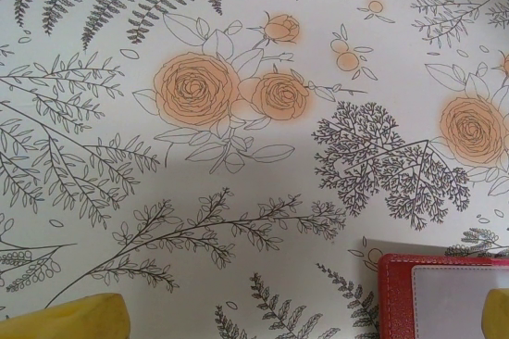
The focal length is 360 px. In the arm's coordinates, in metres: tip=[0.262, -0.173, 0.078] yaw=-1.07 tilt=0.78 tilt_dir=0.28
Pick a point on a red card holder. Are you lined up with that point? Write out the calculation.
Red card holder: at (395, 279)
Spot straight below the gripper: (274, 300)
Offset right in the picture ~ 0.051 m
Offset up in the picture ~ 0.008 m
Picture right, in the arm's axes = (cos(yaw), sin(yaw)) = (cos(-1.07), sin(-1.07)) = (0.480, -0.877)
Picture up, in the arm's axes = (-sin(yaw), cos(yaw)) = (0.877, 0.480)
Move = offset right * picture right + offset up * picture up = 0.051 * (0.480, -0.877) + 0.008 * (0.877, 0.480) = (0.031, -0.041) m
Target = tip + move = (0.262, -0.173) + (0.031, -0.041) = (0.293, -0.214) m
Length of the move = sqrt(0.031**2 + (-0.041)**2) = 0.051 m
Lined up (within 0.02 m)? 0.051 >= 0.02, so no
